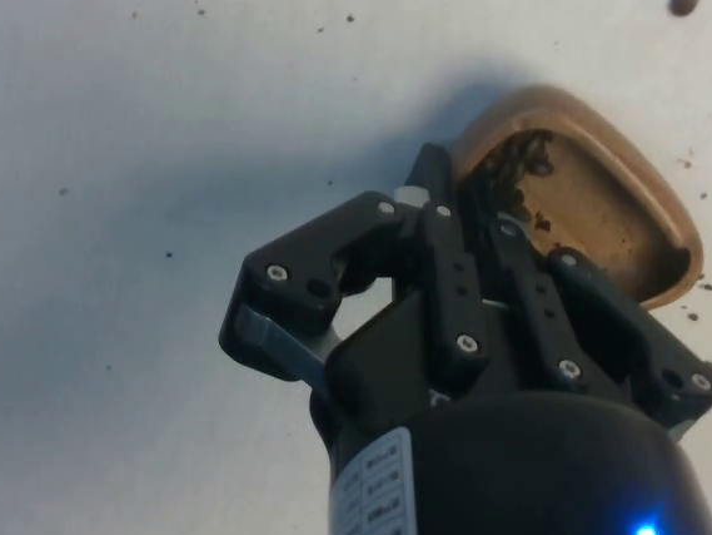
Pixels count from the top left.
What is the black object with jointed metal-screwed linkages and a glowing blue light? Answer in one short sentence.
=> It is a robotic gripper.
What's the camera depth reading for pixel [179, 244]? No need to be exact. Spell it out.
=> Twelve inches
Relative to the camera, is the point at [596, 206] farther off than pixel [232, 496]? (Y/N)
=> N
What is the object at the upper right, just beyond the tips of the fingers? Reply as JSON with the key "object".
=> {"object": "brown open container with dark bits inside"}
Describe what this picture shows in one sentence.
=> A black robotic gripper is holding the edge of a brown, rounded container with dark bits inside, over a pale surface scattered with dark specks.
